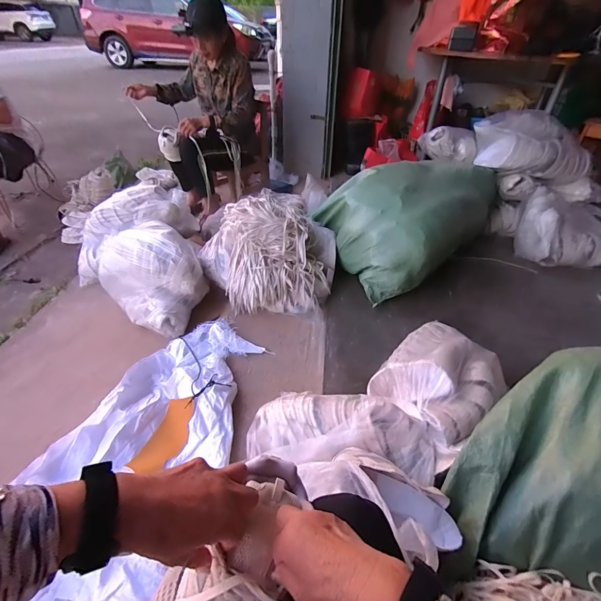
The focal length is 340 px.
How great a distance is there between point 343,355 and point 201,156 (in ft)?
4.21

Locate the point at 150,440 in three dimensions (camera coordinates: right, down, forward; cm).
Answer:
(-41.2, 38.5, 92.5)

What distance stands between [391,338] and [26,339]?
1.39m

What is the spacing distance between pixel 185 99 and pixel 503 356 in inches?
86.15

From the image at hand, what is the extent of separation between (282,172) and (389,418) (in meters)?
2.22

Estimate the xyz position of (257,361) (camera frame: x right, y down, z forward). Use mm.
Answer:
(-145, 207, 1149)

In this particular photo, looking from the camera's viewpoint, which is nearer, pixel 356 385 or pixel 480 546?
pixel 480 546

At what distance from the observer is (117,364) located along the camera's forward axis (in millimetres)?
1218

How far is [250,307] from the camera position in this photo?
128.5cm

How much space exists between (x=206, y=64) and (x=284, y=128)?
2.532ft

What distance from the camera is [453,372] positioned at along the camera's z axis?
0.83 meters

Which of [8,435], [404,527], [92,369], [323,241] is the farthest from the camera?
[323,241]

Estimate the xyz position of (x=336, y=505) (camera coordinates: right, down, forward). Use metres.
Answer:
(0.047, 0.267, 0.438)

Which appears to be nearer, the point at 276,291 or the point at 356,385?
the point at 356,385

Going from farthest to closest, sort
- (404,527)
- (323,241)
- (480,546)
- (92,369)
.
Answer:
(323,241) → (92,369) → (480,546) → (404,527)

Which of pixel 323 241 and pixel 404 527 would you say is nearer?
pixel 404 527

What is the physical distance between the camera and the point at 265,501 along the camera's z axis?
0.38m

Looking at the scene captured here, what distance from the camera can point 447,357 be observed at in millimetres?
862

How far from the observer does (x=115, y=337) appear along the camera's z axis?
129.4 centimetres

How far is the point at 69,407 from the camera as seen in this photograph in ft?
3.60

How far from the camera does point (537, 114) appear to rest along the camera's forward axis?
1663 mm

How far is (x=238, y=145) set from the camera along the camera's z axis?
1.89 m

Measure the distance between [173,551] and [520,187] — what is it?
201.8 centimetres
